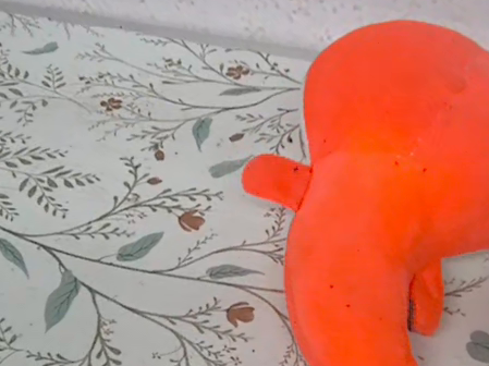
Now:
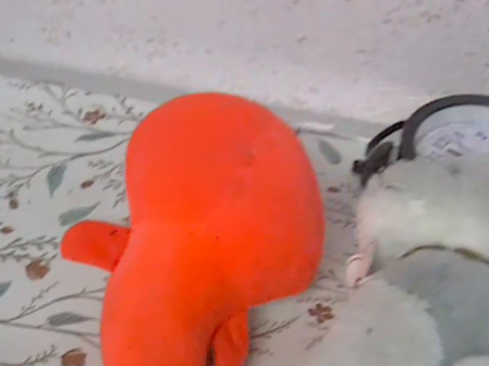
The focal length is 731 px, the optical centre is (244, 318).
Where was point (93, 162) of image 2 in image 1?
[240, 116]
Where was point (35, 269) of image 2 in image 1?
[189, 220]
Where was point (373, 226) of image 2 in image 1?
out of view
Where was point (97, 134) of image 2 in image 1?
[242, 89]
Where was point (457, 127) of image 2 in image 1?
out of view
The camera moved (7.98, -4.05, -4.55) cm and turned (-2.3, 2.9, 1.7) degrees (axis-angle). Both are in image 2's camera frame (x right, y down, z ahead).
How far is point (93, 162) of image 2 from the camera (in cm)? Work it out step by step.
Same point in image 1: (240, 116)
Lens distortion: small, but non-square pixels can throw off triangulation
Depth by eye ≈ 53.7 cm
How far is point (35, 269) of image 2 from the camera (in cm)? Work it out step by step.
Same point in image 1: (189, 220)
Lens distortion: small, but non-square pixels can throw off triangulation
Depth by eye ≈ 47.7 cm
